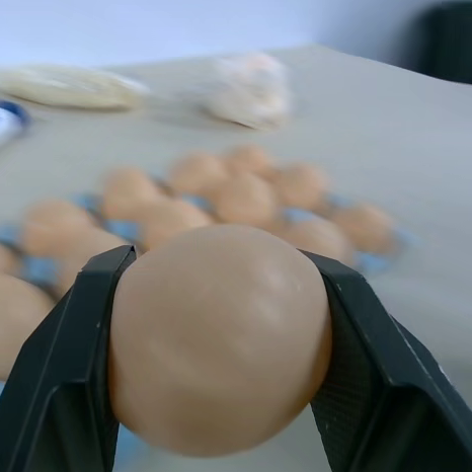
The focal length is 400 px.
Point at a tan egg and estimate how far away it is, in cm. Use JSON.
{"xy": [221, 325], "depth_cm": 6.4}
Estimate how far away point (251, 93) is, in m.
0.457
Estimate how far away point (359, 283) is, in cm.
7.4
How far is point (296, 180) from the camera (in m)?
0.266
